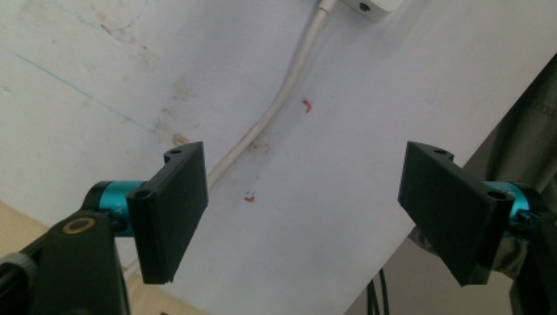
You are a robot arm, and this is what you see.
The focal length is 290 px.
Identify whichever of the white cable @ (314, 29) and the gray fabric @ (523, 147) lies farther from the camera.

the gray fabric

